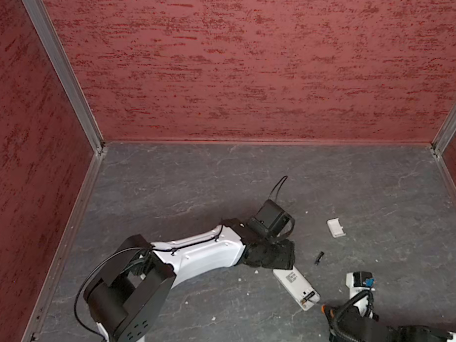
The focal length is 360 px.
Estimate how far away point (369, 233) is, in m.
1.017
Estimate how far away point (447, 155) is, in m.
1.257
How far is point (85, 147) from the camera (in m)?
1.207
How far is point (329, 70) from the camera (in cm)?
104.3
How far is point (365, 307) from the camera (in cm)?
69.4
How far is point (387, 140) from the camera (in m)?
1.274
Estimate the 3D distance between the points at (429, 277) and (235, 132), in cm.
73.5
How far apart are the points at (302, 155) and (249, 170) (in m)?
0.196
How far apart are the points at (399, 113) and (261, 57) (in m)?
0.507
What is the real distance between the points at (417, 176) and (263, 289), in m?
0.635
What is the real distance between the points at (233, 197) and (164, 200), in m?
0.209
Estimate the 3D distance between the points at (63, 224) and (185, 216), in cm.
36.8
